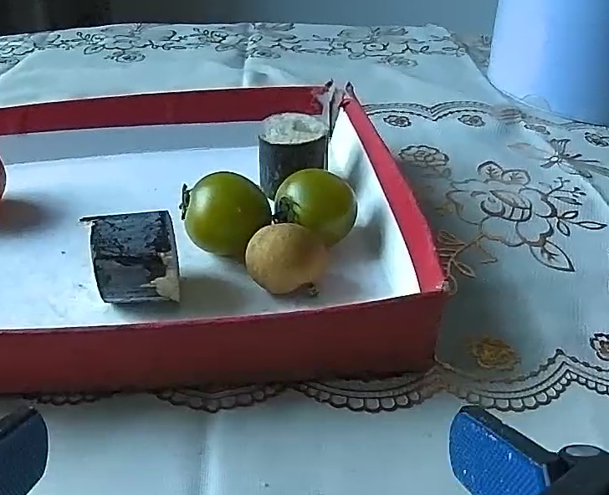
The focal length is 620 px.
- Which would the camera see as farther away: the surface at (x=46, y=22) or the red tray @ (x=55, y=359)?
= surface at (x=46, y=22)
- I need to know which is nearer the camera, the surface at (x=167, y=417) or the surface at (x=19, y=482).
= surface at (x=19, y=482)
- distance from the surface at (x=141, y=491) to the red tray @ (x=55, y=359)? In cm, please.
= 4.8
